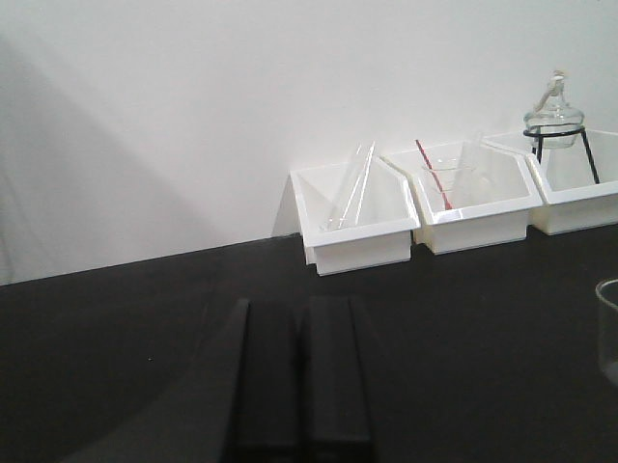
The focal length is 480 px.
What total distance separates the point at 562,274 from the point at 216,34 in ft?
1.958

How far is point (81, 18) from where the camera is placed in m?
0.742

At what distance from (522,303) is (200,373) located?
0.503 metres

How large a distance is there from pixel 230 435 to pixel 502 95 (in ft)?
2.851

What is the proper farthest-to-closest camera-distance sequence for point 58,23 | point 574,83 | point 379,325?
1. point 574,83
2. point 58,23
3. point 379,325

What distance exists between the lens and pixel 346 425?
0.235 feet

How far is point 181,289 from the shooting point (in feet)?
2.267

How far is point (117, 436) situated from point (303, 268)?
63.4cm

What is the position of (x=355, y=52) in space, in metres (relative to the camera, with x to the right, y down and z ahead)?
(0.092, -0.259, 0.784)

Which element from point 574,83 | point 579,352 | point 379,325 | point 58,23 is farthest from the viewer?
point 574,83

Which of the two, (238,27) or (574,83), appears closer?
(238,27)

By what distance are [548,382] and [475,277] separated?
20.3 centimetres

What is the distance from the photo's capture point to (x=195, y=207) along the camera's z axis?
2.731ft

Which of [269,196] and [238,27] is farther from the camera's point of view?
[269,196]

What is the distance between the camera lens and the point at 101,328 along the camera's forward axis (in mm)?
616

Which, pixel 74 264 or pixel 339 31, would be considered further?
pixel 74 264

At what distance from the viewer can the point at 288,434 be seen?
0.073 m

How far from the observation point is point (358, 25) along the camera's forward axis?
30.44 inches

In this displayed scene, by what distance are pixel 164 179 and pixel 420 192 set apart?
43.0 cm

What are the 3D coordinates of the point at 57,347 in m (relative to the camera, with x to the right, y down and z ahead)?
(-0.294, 0.167, 0.585)

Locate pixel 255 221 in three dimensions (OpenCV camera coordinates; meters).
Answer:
(-0.078, 0.020, 0.848)

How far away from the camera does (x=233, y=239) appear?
0.852 m

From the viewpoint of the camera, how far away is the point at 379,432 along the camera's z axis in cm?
7.0
